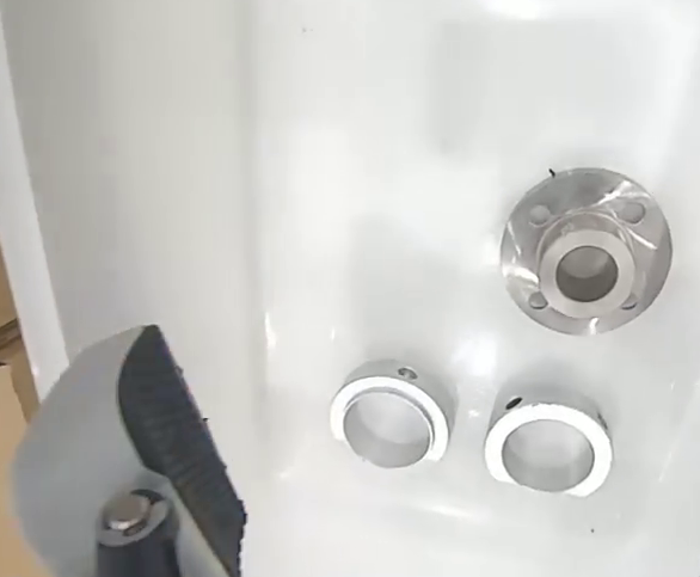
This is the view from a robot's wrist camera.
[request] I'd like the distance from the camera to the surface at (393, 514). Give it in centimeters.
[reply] It's about 25.6 cm away.
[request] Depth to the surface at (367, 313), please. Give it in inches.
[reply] The depth is 8.8 in.
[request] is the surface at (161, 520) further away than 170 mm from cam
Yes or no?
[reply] No.
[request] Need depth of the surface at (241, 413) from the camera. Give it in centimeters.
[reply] The camera is 26.2 cm from the surface at (241, 413).
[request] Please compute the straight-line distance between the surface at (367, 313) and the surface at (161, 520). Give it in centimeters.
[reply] The distance is about 14.8 cm.
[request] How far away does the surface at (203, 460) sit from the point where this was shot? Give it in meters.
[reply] 0.105 m or so.
